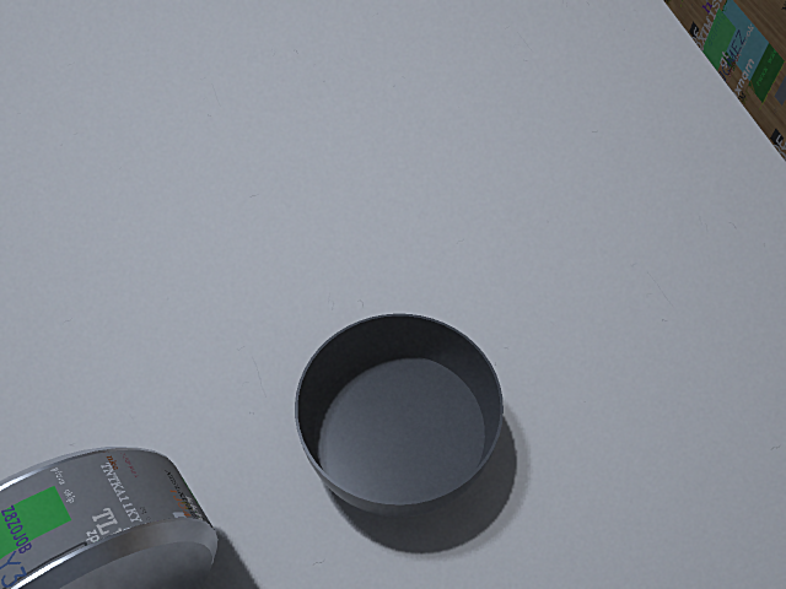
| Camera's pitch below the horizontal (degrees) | 56 |
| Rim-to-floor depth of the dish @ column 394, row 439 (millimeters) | 25 |
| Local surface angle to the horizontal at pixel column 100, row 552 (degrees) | 50 |
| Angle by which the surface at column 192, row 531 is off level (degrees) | 76 |
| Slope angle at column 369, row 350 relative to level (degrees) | 77 |
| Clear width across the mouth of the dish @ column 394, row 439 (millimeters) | 71 |
